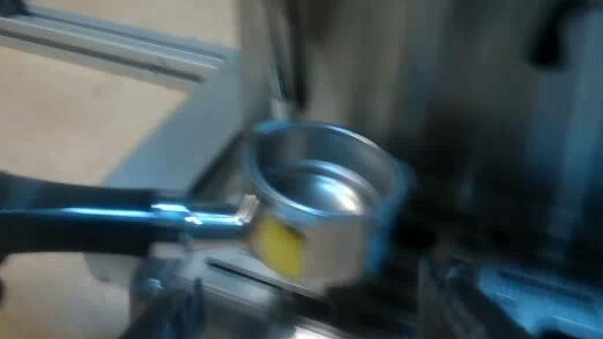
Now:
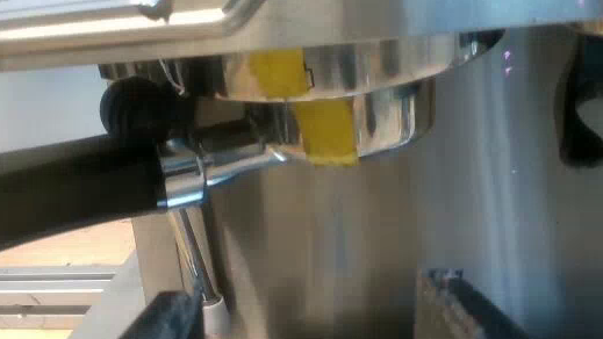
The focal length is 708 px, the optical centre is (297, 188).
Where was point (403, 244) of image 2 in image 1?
[433, 88]
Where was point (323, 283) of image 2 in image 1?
[368, 105]
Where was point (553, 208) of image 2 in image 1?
[554, 85]
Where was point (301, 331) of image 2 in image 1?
hidden
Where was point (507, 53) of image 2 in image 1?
out of view
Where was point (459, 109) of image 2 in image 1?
out of view
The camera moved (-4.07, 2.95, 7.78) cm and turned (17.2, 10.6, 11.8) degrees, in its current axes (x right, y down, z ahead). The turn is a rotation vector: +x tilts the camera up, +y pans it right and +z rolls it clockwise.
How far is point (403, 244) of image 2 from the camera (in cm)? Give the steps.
Same point in image 1: (433, 88)
Lens distortion: small
Without the rotation = (433, 88) rotated by (-17.2, -10.6, -11.8) degrees = (299, 289)
Parallax in x = 299 - 403 = -104 px
Pixels from centre = 299 - 297 = 2 px
Depth = (focal length * move right - pixels from centre * move ahead) / parallax = (708 * (-4.07) - 2 * 7.78) / (-104) = (-2881.56 - 15.56) / (-104) = -2897.12 / (-104) = 27.9 cm
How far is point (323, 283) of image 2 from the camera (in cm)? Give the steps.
Same point in image 1: (368, 105)
Lens distortion: small
Without the rotation = (368, 105) rotated by (-17.2, -10.6, -11.8) degrees = (240, 319)
Parallax in x = 240 - 323 = -83 px
Pixels from centre = 240 - 297 = -57 px
Depth = (focal length * move right - pixels from centre * move ahead) / parallax = (708 * (-4.07) - (-57) * 7.78) / (-83) = (-2881.56 - (-443.46)) / (-83) = -2438.1 / (-83) = 29.4 cm
